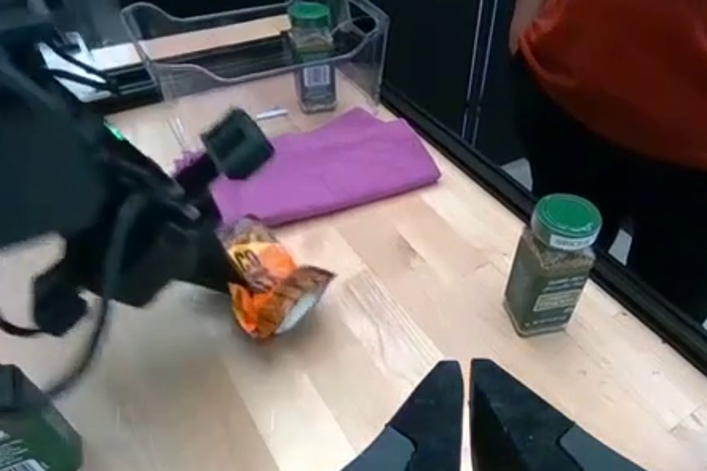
Question: Would sliding the shiny orange packet at x=276, y=297 leftward in the image start closing the horizontal gap to the lid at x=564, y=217?
(1) yes (2) no
Answer: 2

Question: If someone blew on the green-lidded jar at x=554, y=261 from the side facing the middle of the photo, which way would it drift in the image, left or right?
(1) right (2) left
Answer: 1

Question: In standard image coordinates, where y grows downward, which of the lid or the shiny orange packet at x=276, y=297 has the larger y value?
(1) the shiny orange packet (2) the lid
Answer: 1

Question: Pushing the shiny orange packet at x=276, y=297 in a straight line until it touches the lid: which way does the shiny orange packet at x=276, y=297 travel in the camera's view, left or right?
(1) left (2) right
Answer: 2

